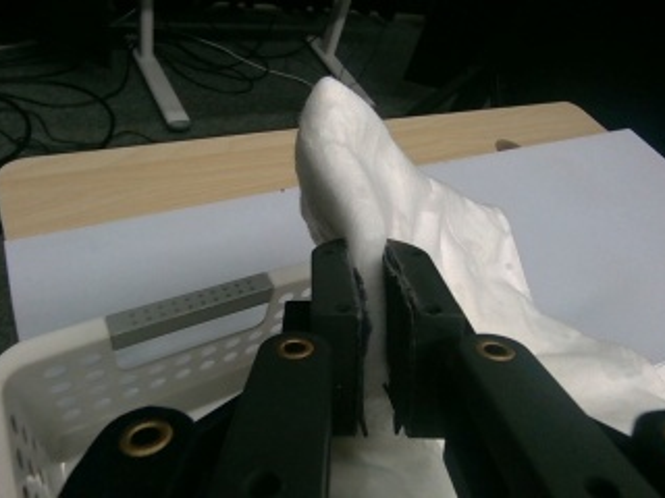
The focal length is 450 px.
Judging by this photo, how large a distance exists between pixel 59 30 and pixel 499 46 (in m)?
1.328

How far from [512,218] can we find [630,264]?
0.451ft

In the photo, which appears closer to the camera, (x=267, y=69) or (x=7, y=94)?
(x=7, y=94)

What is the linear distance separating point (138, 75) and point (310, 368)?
1658mm

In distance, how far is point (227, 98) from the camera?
1.540m

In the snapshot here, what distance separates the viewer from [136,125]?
1.340 meters

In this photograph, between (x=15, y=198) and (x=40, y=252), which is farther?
(x=15, y=198)

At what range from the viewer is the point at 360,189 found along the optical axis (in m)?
0.101

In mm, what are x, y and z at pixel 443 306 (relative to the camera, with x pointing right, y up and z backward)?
(20, -10, -81)

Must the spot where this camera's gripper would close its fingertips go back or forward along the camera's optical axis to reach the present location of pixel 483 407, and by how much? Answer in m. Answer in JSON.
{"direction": "back", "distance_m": 0.051}

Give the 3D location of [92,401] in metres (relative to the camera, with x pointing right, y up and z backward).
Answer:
(-0.120, -0.076, -0.221)

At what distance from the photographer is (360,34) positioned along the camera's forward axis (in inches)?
82.45

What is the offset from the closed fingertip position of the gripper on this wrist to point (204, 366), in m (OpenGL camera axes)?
(-0.080, -0.059, -0.140)

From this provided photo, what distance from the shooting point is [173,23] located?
1717 millimetres

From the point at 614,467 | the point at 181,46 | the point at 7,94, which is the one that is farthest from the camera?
the point at 181,46

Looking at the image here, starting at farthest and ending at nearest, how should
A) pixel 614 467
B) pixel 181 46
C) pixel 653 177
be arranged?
pixel 181 46, pixel 653 177, pixel 614 467

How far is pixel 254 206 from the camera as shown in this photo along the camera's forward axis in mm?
368

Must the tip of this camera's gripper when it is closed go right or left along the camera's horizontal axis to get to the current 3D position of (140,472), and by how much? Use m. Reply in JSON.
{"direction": "left", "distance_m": 0.031}

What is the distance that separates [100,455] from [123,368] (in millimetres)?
184

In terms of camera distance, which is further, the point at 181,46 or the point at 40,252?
the point at 181,46

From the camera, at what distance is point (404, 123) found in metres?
0.552

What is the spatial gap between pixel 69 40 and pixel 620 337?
57.81 inches

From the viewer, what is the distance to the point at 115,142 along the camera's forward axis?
1.278 m

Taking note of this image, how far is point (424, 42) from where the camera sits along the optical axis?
5.241ft

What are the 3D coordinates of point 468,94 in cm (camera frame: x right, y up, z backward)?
(49.6, 56.6, -165.1)

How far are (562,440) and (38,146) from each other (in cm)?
142.9

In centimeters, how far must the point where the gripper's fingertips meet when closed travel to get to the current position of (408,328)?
3.4
